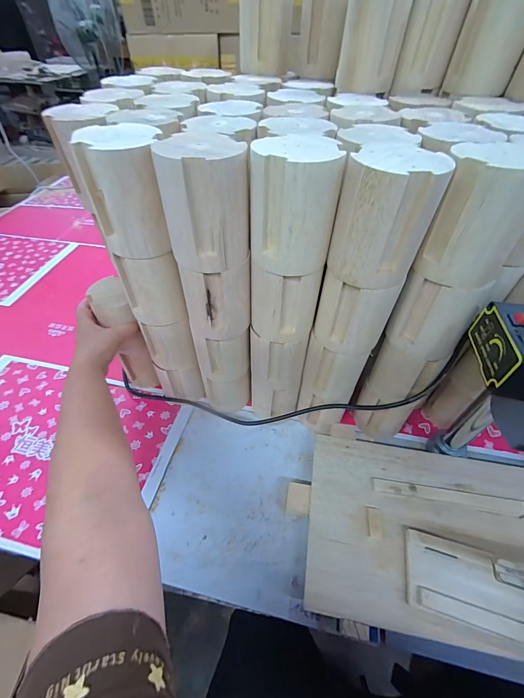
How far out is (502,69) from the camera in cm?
37.4

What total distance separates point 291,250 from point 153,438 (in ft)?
1.24

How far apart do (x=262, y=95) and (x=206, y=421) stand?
0.49 metres

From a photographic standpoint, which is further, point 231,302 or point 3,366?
point 3,366

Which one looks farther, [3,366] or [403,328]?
[3,366]

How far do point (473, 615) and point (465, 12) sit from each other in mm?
704

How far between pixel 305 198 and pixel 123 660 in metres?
0.32

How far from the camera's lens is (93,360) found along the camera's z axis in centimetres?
37.0

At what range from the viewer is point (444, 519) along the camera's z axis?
38.9cm

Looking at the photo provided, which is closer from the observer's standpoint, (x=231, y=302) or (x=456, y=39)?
(x=231, y=302)

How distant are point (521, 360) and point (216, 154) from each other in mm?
282

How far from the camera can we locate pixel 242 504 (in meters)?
0.43

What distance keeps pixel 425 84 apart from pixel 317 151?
1.104 feet

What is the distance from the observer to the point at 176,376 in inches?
18.67

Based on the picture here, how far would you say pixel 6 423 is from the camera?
0.50m

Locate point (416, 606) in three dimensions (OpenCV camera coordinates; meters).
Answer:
(0.168, 0.280, 0.324)

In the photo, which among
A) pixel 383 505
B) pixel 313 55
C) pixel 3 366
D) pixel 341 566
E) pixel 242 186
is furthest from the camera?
pixel 3 366

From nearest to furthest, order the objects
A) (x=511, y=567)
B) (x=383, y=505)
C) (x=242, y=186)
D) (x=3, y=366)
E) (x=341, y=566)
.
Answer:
(x=242, y=186) < (x=511, y=567) < (x=341, y=566) < (x=383, y=505) < (x=3, y=366)

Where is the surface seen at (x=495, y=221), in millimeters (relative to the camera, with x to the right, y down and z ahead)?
(185, -101, 236)

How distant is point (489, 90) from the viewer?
387 millimetres

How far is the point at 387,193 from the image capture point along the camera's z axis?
0.22 m

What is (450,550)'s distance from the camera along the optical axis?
35.6 centimetres

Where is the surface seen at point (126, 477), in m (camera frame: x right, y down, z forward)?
(-0.125, 0.118, 0.275)
